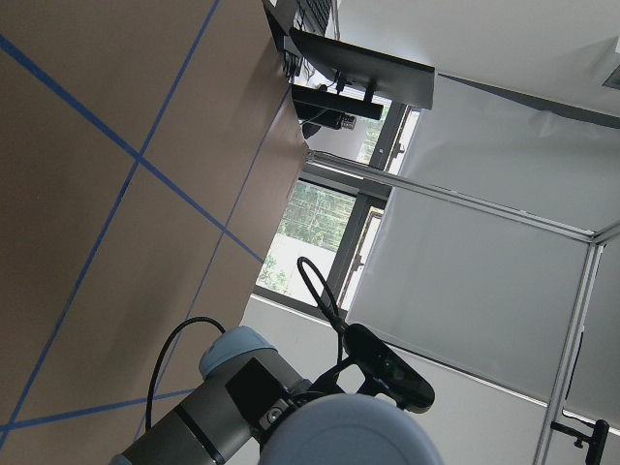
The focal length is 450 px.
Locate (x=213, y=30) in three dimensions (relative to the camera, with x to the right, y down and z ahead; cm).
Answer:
(-15.8, -33.5, 73.7)

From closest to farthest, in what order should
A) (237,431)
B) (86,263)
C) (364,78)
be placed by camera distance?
(237,431) → (86,263) → (364,78)

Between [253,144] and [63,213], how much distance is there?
544 millimetres

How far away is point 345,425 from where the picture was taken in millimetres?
254

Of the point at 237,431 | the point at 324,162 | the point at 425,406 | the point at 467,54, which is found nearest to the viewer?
the point at 425,406

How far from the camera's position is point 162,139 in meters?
0.70

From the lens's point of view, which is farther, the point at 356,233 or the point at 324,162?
the point at 356,233

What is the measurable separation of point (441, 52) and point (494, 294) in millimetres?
1460

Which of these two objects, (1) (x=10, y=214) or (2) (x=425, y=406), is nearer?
(2) (x=425, y=406)

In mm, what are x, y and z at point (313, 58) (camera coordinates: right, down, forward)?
(8, -417, 1066)

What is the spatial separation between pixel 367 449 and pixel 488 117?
292.9cm

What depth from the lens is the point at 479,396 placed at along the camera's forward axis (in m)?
2.35

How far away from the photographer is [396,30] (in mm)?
2631

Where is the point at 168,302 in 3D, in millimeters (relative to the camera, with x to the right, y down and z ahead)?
(-283, 136, 896)

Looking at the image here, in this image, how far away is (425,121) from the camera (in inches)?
112.44

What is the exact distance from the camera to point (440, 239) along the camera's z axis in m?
2.65

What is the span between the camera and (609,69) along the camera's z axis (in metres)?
2.33

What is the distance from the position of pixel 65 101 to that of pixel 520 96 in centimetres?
292.4

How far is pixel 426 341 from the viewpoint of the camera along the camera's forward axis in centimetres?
253.9

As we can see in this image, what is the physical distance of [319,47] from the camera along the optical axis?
3.179ft

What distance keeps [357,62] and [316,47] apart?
3.80 inches

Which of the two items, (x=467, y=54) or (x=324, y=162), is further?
(x=467, y=54)

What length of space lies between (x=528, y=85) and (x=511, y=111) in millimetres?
176
